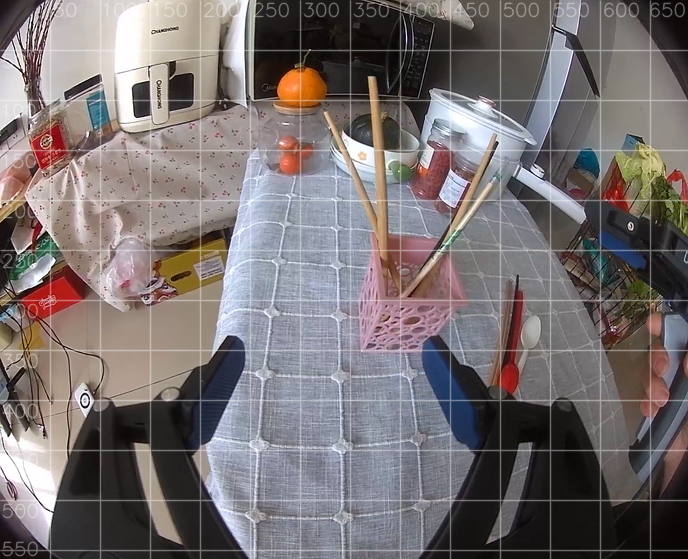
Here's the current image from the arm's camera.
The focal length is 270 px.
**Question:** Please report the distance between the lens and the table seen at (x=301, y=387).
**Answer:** 23.0cm

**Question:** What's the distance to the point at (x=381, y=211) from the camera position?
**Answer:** 19.2cm

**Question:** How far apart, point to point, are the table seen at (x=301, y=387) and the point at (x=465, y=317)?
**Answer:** 21.4cm

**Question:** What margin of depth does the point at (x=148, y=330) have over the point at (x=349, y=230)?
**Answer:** 17.0cm

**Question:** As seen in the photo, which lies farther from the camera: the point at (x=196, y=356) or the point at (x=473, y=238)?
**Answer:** the point at (x=196, y=356)

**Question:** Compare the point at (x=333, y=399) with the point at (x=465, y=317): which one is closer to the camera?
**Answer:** the point at (x=333, y=399)

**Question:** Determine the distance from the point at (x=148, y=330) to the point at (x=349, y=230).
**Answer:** 56.2cm

